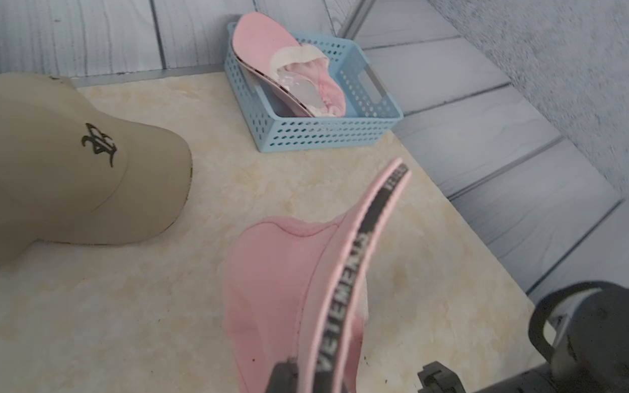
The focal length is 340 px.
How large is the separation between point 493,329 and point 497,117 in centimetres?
35.2

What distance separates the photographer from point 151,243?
0.382m

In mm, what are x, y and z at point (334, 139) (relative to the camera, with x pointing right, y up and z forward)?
(34, 93, 592)

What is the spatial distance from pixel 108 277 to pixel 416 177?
561 mm

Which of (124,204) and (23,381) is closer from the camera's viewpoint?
(23,381)

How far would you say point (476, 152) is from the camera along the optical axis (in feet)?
2.263

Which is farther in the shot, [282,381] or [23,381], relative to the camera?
[23,381]

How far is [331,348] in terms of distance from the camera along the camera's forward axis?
7.0cm

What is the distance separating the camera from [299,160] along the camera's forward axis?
56.2cm

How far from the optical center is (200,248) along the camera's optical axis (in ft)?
1.334

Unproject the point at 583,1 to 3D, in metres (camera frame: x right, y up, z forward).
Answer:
(0.411, 0.282, 0.532)

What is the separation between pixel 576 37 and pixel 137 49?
2.223 ft

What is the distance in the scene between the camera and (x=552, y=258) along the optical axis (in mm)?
663

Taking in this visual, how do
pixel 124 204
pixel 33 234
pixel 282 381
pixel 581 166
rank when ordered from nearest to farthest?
pixel 282 381, pixel 33 234, pixel 124 204, pixel 581 166

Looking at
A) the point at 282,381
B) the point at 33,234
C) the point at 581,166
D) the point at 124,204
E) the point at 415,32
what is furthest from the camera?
the point at 415,32

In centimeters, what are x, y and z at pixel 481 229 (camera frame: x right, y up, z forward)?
(34.4, -6.3, 72.6)

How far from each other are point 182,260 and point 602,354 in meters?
0.364

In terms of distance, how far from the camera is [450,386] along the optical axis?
227 mm

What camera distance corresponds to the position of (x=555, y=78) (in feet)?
1.918

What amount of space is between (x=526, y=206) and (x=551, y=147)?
110 mm

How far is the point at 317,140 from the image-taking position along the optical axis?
0.567 metres

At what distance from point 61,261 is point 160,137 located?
17.5 cm

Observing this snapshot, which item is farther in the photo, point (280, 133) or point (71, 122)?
point (280, 133)
